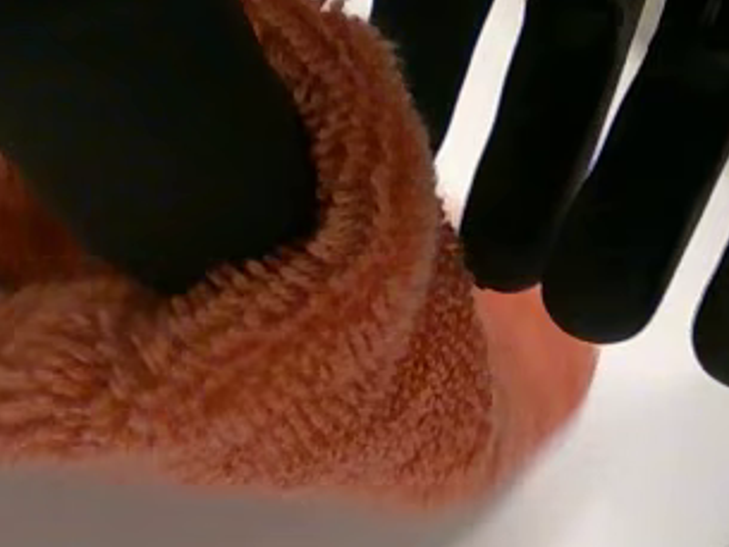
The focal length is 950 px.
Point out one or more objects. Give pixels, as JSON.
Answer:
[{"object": "towel", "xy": [190, 373]}]

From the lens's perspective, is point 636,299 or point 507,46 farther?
point 507,46

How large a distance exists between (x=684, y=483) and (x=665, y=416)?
2.9 centimetres

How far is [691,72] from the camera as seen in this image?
12.4 cm

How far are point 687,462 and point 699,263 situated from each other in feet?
0.509

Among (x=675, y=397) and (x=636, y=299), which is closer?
(x=636, y=299)

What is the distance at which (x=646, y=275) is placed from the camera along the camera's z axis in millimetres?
123

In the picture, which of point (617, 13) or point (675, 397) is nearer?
point (617, 13)

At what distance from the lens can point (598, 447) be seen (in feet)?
0.972

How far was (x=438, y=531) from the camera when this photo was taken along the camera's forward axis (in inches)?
9.16

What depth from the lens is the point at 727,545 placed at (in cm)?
30.2

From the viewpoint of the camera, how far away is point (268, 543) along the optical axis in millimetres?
203

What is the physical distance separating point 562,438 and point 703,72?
0.601 ft

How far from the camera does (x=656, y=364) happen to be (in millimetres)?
356

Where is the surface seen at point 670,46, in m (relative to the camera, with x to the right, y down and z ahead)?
(0.041, -0.030, 0.126)

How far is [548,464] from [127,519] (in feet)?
0.440

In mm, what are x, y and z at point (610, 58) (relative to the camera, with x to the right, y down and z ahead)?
(36, -31, 138)

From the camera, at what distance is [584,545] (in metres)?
0.261
